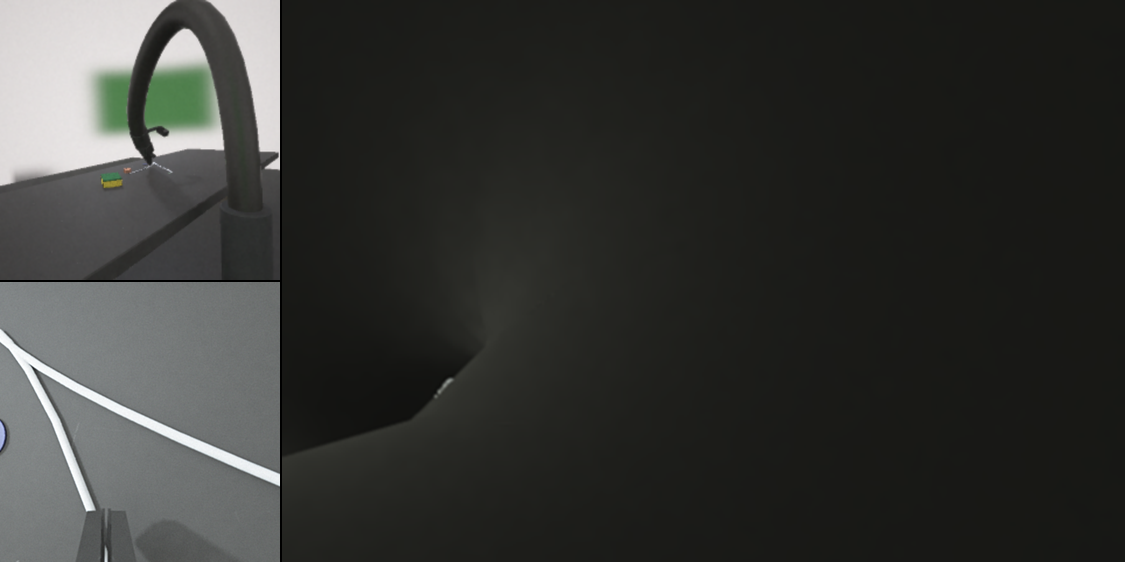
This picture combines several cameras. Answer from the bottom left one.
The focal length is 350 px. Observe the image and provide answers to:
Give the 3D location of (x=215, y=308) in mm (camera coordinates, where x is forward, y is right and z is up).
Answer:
(141, 30, 45)

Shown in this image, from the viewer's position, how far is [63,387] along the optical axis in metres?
0.16

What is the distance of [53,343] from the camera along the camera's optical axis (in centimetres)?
16.5

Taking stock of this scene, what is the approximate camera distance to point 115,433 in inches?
5.85

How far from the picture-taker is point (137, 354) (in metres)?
0.15

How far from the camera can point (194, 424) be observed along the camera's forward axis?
0.454 ft

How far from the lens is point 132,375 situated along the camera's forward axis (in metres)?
0.15

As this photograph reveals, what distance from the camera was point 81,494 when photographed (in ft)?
0.48

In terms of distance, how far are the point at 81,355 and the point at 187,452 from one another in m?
0.07

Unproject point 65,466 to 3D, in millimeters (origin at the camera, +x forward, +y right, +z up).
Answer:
(155, -34, -20)

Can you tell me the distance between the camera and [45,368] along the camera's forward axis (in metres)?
0.16

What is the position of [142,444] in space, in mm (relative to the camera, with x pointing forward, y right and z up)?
(144, 1, -9)

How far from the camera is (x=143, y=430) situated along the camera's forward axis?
0.475 ft

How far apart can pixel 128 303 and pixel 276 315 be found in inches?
2.35
